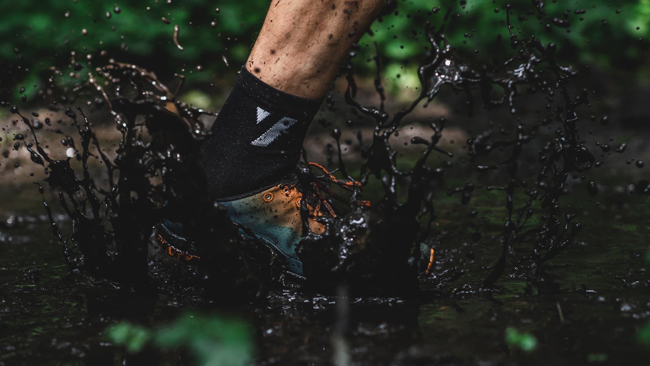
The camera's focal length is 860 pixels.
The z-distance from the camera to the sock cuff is 0.852 metres.
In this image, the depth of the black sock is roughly 0.868 metres.
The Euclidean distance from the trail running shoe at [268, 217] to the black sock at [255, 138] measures 0.084 metres.
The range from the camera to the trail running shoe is 0.887 metres.
